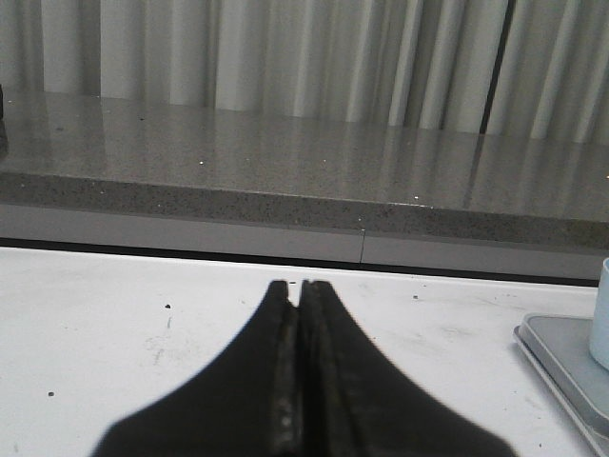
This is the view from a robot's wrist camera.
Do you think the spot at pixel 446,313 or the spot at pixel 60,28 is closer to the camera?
the spot at pixel 446,313
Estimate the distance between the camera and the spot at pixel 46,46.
42 in
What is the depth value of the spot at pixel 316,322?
4 in
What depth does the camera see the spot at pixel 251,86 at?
45 in
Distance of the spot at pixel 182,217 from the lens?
23 in
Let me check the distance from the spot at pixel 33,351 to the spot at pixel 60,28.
36 in
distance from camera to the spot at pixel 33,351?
16 in
